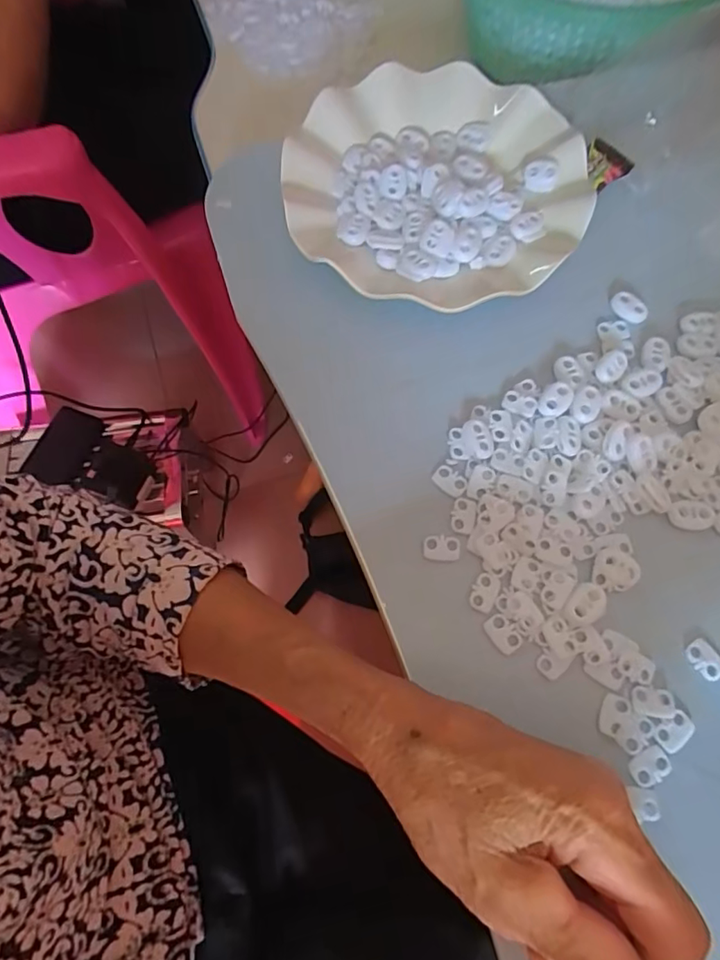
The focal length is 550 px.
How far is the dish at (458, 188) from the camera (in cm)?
34.1
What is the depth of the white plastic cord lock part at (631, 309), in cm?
32.5
